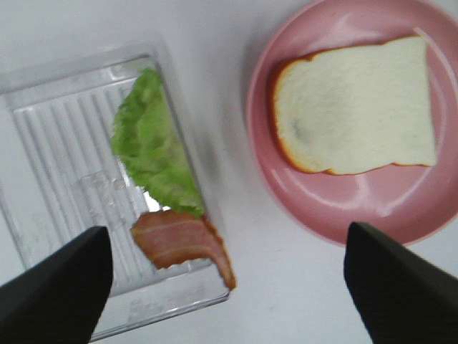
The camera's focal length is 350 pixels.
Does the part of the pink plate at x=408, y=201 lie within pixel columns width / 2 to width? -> Yes
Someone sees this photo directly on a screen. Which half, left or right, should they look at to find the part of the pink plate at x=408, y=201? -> Right
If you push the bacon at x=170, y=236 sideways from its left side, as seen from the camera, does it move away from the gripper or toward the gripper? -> Toward the gripper
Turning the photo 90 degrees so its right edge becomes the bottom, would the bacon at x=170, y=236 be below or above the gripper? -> Above
